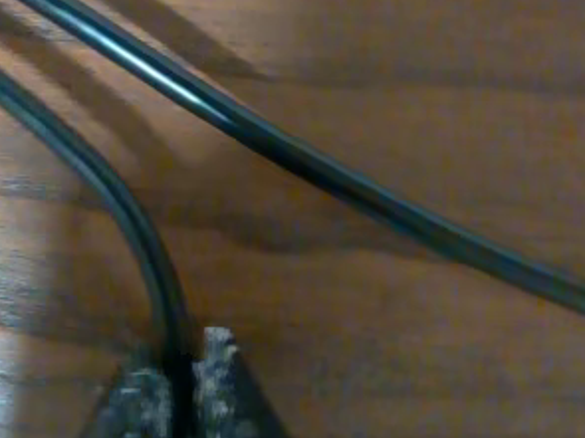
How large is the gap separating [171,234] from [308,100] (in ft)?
0.102

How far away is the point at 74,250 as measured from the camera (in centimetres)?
9.9

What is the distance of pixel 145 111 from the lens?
0.101 metres

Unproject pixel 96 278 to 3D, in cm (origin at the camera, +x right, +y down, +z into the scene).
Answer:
(-3.1, 1.0, 10.0)

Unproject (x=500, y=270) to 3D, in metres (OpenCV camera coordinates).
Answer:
(0.032, 0.008, 0.110)

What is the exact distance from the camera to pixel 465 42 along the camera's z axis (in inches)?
4.38

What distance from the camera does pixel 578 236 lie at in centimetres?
11.5

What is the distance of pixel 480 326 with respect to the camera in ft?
0.367

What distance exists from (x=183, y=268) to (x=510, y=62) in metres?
0.063

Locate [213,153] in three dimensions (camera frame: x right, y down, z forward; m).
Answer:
(-0.013, -0.011, 0.103)

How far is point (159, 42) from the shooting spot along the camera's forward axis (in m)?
0.101

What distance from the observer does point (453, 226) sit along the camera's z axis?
10.8cm

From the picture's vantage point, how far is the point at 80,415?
0.326 feet

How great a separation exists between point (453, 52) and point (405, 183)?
0.023 metres

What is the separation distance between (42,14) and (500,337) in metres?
0.090

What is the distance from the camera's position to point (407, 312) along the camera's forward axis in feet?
0.359

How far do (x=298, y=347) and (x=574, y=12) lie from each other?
72 mm

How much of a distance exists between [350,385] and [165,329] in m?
0.031
